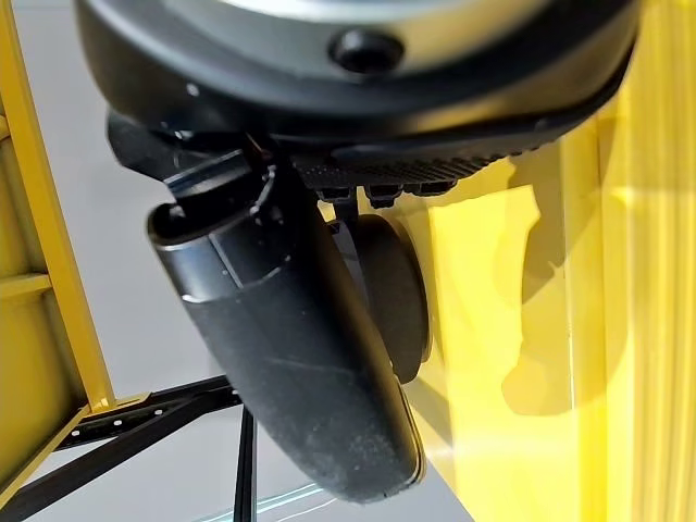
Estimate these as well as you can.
Which one is closer to the lens, point <305, 421> or point <139, 101>, in this image?
Answer:
Point <139, 101>
Give the 3D distance separating point <305, 421> and point <139, 101>.
Answer:
7cm
Is the gap between the camera and point <432, 297> smaller than 30cm? Reply YES or NO.
Answer:
YES
I want to know how far point <421, 53> is from the camera.
Answer:
5cm
Less than 9cm between the lens and point <532, 424>? Reply YES or NO.
Answer:
NO
Give me the range from the camera to point <287, 311>.
Answer:
6cm
Please compute the straight-line distance between point <314, 221> and point <432, 297>.
Answer:
14cm
